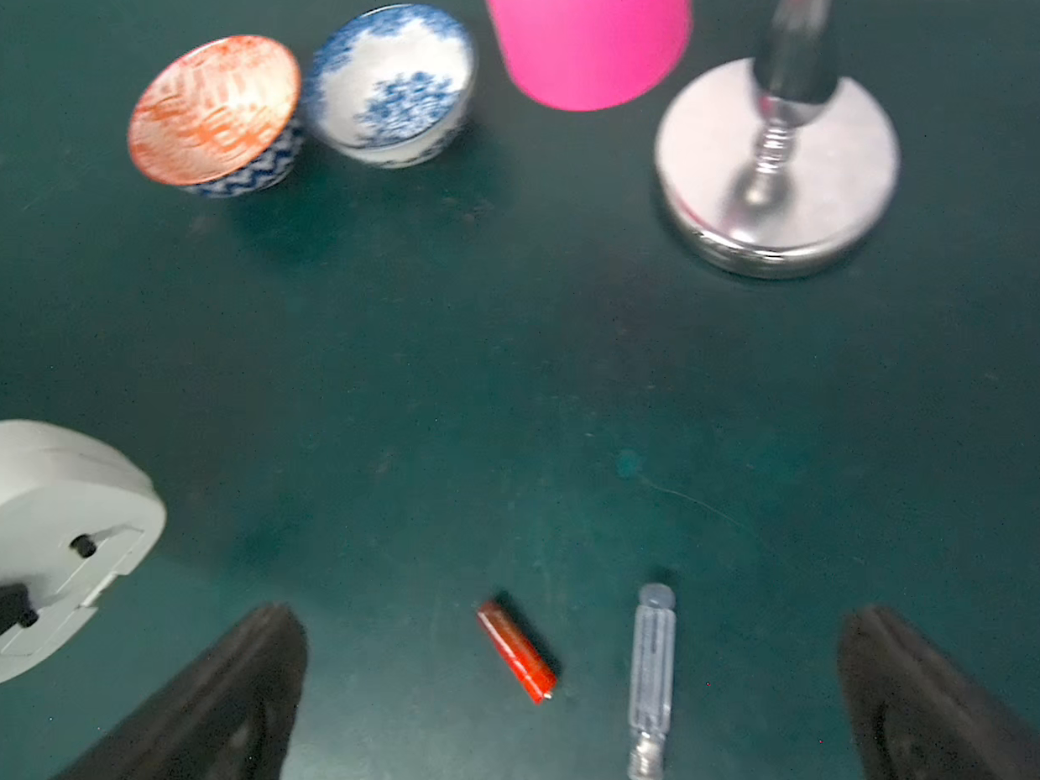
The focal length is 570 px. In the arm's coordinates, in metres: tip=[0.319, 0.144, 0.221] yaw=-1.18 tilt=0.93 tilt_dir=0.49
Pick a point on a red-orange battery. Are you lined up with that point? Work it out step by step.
Red-orange battery: at (521, 658)
Where the gripper would land, going straight down: (616, 632)
Offset right in the picture ≈ -0.047 m
Offset up in the picture ≈ -0.011 m
Picture right, in the arm's axes = (cos(yaw), sin(yaw)) = (cos(-1.18), sin(-1.18)) = (0.381, -0.925)
Picture up, in the arm's axes = (-sin(yaw), cos(yaw)) = (0.925, 0.381)
Move = offset right · picture right + offset up · picture up = -0.047 · (0.381, -0.925) + (-0.011) · (0.925, 0.381) = (-0.028, 0.039) m
Goal = tip + move = (0.319, 0.144) + (-0.028, 0.039) = (0.291, 0.183) m
Length of the move = √((-0.028)² + 0.039²) = 0.048 m
Lined up (within 0.02 m)? 0.048 ≥ 0.02, so no
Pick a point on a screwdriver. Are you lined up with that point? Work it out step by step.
Screwdriver: at (655, 602)
Where the gripper would land, going straight down: (616, 632)
Offset right in the picture ≈ 0.021 m
Offset up in the picture ≈ 0.013 m
Picture right, in the arm's axes = (cos(yaw), sin(yaw)) = (cos(-1.18), sin(-1.18)) = (0.381, -0.925)
Picture up, in the arm's axes = (-sin(yaw), cos(yaw)) = (0.925, 0.381)
Move = offset right · picture right + offset up · picture up = 0.021 · (0.381, -0.925) + 0.013 · (0.925, 0.381) = (0.020, -0.014) m
Goal = tip + move = (0.319, 0.144) + (0.020, -0.014) = (0.339, 0.130) m
Length of the move = √(0.020² + (-0.014)²) = 0.024 m
Lined up (within 0.02 m)? 0.024 ≥ 0.02, so no
